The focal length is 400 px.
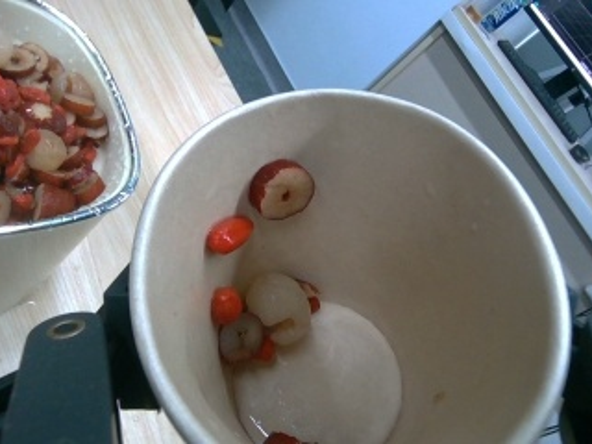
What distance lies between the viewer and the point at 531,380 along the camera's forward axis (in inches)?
2.56

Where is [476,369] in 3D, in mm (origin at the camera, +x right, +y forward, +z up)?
(38, 85, -31)

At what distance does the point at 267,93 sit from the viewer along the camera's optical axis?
5.604 ft

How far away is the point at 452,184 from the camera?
3.64 inches

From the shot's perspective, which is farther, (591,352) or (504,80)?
(504,80)

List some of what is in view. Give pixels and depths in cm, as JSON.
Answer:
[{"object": "tilted paper cup", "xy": [348, 269], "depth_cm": 14.5}]

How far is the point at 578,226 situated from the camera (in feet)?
3.763

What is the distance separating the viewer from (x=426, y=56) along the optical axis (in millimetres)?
1357

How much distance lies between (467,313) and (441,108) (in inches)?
54.81

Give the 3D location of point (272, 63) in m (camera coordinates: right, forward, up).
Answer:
(-0.102, 1.756, 0.693)

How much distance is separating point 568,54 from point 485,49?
42.5cm

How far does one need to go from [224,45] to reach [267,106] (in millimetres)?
1772

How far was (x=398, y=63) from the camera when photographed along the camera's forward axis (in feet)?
4.636

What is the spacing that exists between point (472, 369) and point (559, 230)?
131.1 cm

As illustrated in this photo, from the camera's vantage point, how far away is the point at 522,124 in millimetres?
1175

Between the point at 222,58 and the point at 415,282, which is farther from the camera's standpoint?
the point at 222,58

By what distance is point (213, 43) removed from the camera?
64.08 inches

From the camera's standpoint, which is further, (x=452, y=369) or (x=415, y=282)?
(x=415, y=282)
